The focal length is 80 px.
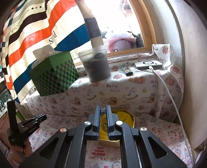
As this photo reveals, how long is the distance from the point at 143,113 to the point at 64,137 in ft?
0.915

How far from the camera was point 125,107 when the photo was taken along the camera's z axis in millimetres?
261

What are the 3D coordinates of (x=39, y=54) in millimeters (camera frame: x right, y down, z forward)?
(-275, -142, 241)

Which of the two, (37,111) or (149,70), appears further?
(37,111)

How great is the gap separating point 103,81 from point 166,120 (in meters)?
0.331

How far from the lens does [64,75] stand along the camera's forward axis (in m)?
0.257

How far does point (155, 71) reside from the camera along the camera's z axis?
0.194 m

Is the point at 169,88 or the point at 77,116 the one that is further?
the point at 77,116

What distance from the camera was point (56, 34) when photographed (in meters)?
0.230

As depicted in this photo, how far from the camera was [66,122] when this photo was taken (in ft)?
1.002

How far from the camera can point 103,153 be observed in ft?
0.518

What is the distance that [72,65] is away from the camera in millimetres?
316

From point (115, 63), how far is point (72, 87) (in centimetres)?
18.5

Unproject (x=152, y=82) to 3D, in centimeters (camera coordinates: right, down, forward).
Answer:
(14.4, -1.4, 19.9)

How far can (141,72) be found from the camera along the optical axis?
209 millimetres

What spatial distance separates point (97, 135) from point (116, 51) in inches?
14.89

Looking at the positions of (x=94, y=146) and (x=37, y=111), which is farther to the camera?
(x=37, y=111)
